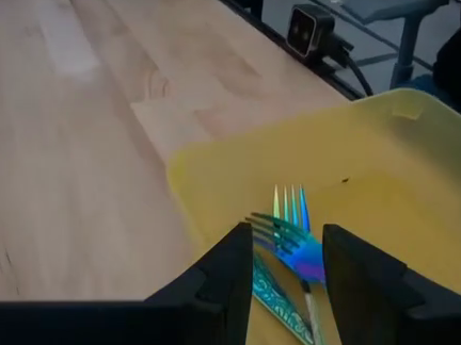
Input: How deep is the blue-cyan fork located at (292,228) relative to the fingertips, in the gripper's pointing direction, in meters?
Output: About 0.10 m
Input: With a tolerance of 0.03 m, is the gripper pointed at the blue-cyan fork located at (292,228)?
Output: No
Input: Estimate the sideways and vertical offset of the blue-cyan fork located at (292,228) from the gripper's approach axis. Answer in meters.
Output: 0.01 m right, then 0.05 m down
